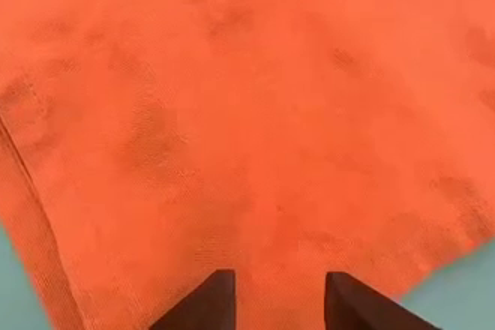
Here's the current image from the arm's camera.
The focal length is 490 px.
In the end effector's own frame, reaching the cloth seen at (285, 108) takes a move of 5 millimetres to the right, 30 millimetres up and 67 millimetres forward.
